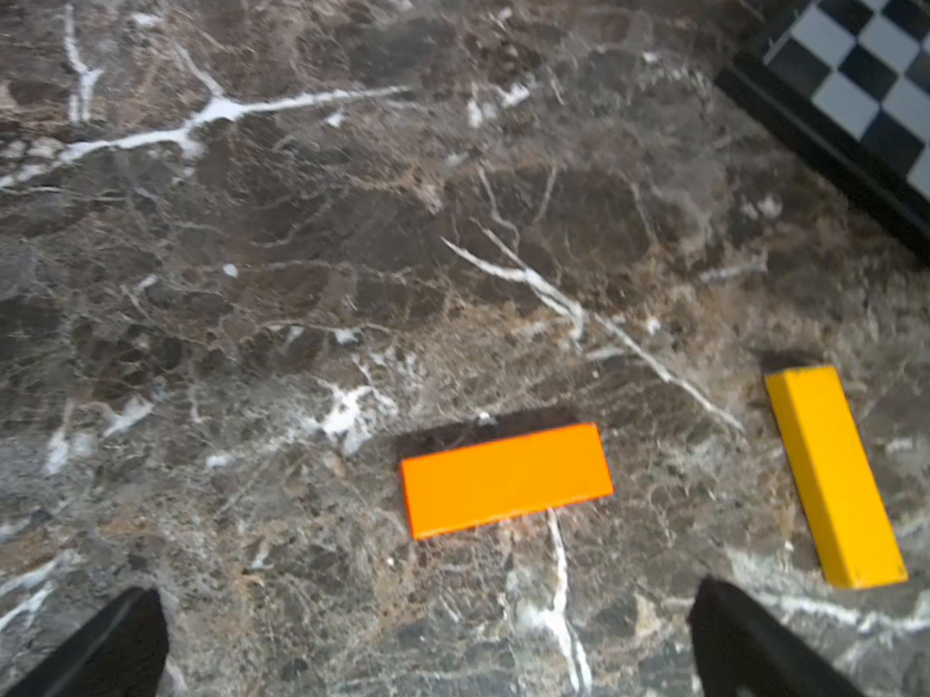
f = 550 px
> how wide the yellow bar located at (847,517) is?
1.3 inches
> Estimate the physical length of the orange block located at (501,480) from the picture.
3.5 inches
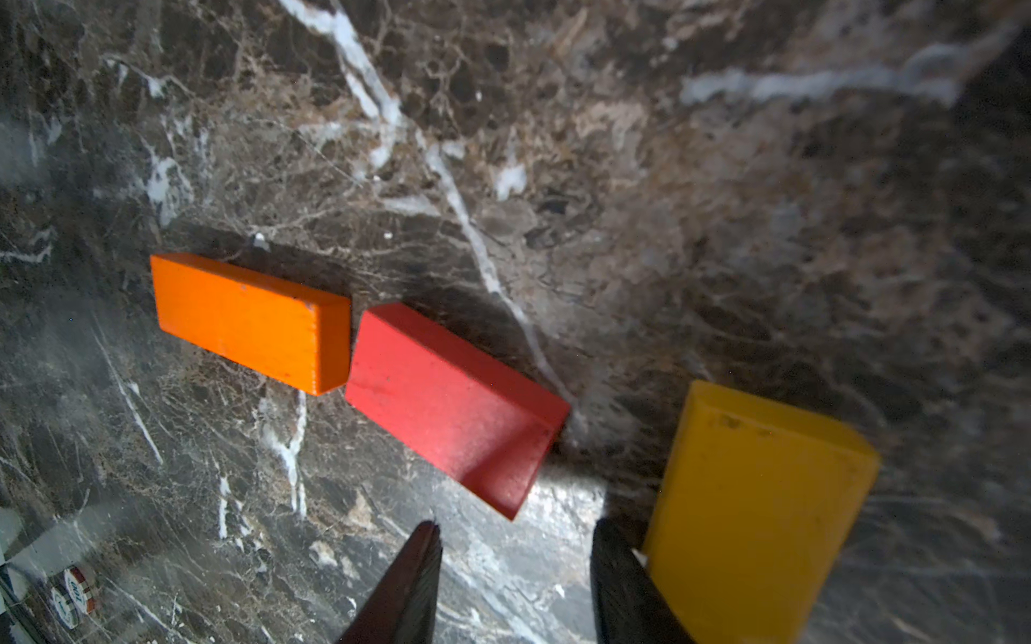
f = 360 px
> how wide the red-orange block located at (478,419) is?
1.3 inches
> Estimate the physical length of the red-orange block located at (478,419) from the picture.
2.4 inches
